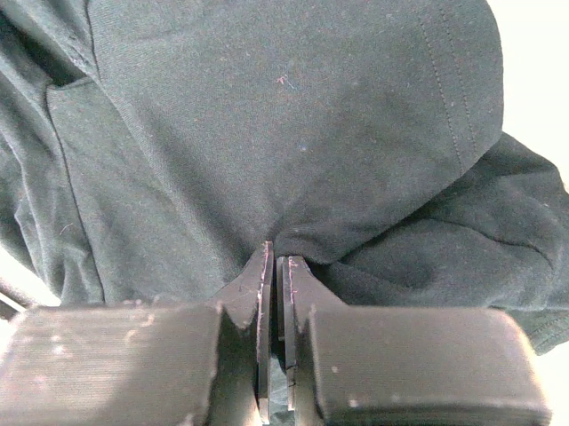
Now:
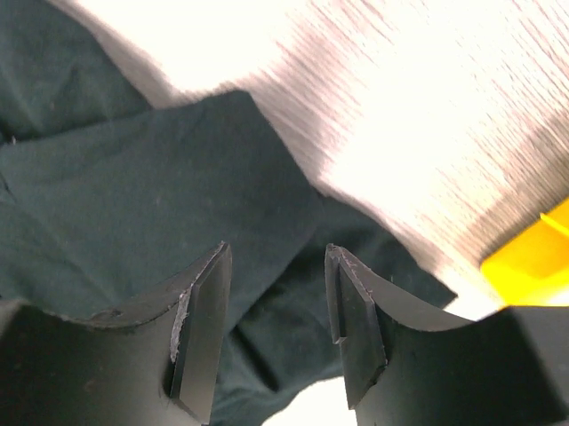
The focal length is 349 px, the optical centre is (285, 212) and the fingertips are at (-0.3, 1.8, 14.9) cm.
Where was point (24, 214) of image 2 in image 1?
[114, 118]
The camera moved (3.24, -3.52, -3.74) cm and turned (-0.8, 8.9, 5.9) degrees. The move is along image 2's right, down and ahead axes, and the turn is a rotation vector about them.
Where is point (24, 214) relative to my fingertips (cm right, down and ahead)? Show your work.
Same point in image 1: (114, 118)
Lens distortion: small
With the camera's turn undone = (114, 118) rotated by (0.8, -8.9, -5.9) degrees = (29, 126)
Parallax in y = 126 − 214 = -88 px
Pixels from centre = 126 − 212 = -86 px
Depth = (focal length × move down − pixels from centre × move ahead) ÷ parallax = (349 × (-3.52) − (-86) × (-3.74)) ÷ (-88) = (-1228.48 − 321.64) ÷ (-88) = -1550.12 ÷ (-88) = 17.6 cm
Right of the camera ≈ -13.4 cm
Down from the camera ≈ 0.1 cm
From the fingertips = (right, down, depth) − fingertips = (-13.4, 0.1, 17.6) − (-0.3, 1.8, 14.9) = (-13.1, -1.7, 2.7) cm
Would closing now pinch that exact spot? no
